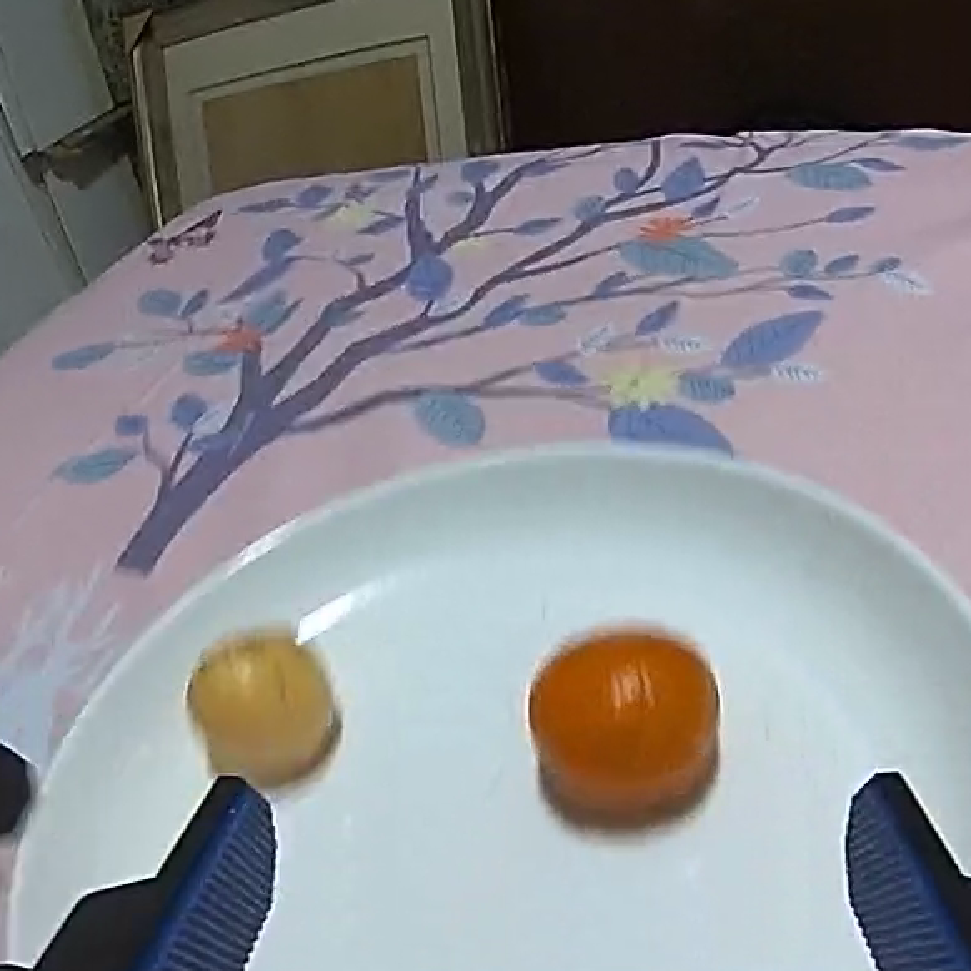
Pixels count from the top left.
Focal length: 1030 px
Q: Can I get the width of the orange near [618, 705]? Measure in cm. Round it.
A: Approx. 4cm.
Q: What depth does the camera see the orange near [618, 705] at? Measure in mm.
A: Approx. 233mm.
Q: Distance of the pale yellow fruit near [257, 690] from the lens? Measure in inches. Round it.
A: Approx. 11in.
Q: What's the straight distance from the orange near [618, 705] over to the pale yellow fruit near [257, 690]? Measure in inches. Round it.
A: Approx. 4in.
